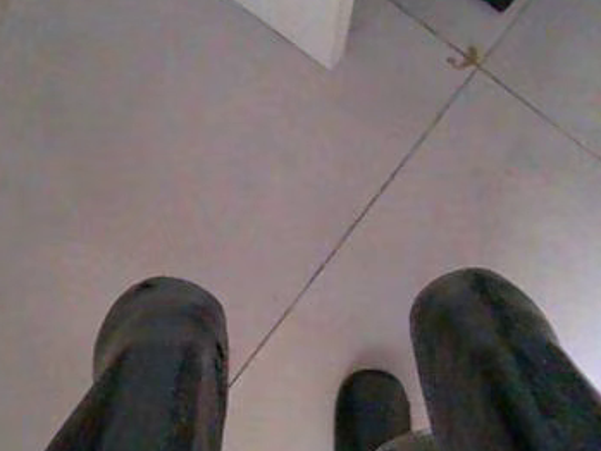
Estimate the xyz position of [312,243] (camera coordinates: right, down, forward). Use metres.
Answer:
(0.010, 0.017, 0.627)

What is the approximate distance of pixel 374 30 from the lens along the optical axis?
2.088ft

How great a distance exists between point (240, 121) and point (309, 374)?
0.234m

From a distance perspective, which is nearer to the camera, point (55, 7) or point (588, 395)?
point (588, 395)

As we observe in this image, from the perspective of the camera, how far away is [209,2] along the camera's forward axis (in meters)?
0.644

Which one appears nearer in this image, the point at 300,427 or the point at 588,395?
the point at 588,395

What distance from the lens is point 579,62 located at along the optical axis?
0.634m

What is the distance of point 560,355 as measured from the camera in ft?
0.260

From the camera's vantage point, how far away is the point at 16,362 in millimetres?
631

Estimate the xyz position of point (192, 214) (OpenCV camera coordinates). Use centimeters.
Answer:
(-9.7, -0.9, 63.1)

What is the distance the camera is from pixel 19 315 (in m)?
0.634

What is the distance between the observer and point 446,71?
63.4cm

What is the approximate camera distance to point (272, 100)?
0.635 m

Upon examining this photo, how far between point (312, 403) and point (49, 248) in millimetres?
278

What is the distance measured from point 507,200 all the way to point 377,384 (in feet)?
0.646

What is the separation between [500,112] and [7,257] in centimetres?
46.2

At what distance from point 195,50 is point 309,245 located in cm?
20.2

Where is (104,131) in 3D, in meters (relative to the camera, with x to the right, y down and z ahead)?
(-0.179, -0.085, 0.642)

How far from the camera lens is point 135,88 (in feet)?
2.110

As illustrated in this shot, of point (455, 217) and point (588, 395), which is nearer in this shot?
point (588, 395)

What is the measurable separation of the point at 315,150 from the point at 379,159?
0.186ft
